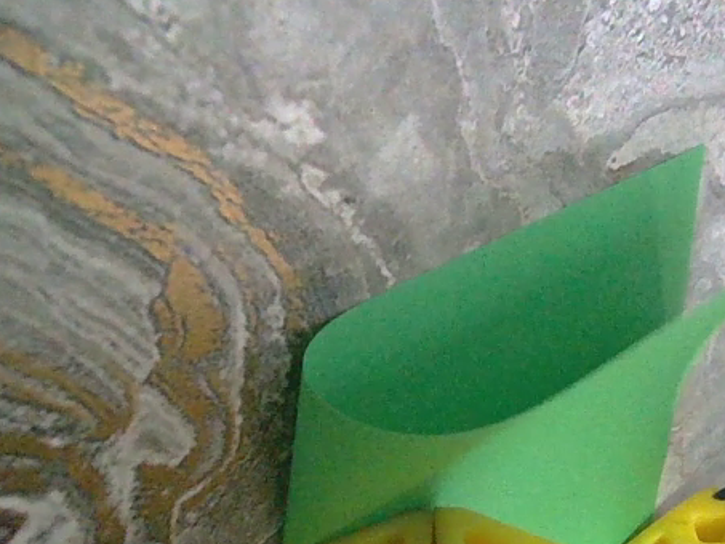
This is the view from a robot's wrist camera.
The distance from the camera to the spot at pixel (602, 79) is 8.8 centimetres.
The distance between the lens and the spot at pixel (493, 384) is 9.1 centimetres.
Measured in 3D, the distance from the spot at pixel (186, 314) to the spot at pixel (466, 402) is 4.5 centimetres.
The estimated depth of the spot at pixel (466, 402) from the camera is 8.8 centimetres.
